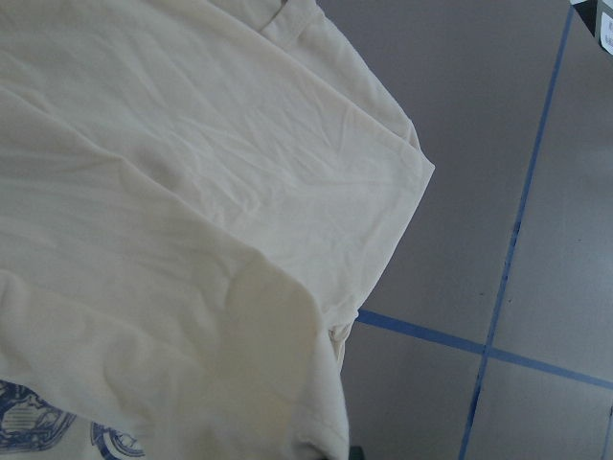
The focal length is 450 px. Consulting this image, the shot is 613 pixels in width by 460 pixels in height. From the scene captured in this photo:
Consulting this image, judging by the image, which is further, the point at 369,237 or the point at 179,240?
the point at 369,237

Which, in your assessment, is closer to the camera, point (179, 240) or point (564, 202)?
point (179, 240)

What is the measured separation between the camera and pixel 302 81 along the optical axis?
11.26 inches

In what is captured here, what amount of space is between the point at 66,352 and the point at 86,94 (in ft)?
0.398

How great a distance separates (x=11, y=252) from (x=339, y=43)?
0.758ft

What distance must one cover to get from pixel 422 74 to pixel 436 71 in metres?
0.018

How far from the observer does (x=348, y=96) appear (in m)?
0.312

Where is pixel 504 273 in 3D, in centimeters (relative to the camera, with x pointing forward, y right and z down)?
(45.7, 20.2, 4.2)

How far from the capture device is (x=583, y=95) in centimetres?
53.5

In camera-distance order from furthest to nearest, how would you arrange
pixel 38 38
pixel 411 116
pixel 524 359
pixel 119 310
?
pixel 524 359
pixel 411 116
pixel 119 310
pixel 38 38

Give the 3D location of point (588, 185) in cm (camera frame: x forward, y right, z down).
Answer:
(56.4, 35.8, -6.0)

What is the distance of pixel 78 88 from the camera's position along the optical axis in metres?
0.207

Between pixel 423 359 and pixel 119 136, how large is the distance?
301mm

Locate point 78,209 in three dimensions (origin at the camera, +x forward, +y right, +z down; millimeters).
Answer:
(209, -108, -11)

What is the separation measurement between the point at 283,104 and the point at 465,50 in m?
0.205

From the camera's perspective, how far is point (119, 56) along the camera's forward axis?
0.218m

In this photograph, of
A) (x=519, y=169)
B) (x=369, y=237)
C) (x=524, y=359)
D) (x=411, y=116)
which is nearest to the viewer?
(x=369, y=237)

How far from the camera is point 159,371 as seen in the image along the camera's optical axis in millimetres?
229

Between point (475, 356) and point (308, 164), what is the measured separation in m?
0.275

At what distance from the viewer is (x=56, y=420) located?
0.215m

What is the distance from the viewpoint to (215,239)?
0.813 feet

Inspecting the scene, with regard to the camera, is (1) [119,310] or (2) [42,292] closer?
(2) [42,292]

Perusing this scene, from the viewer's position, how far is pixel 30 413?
20.8cm
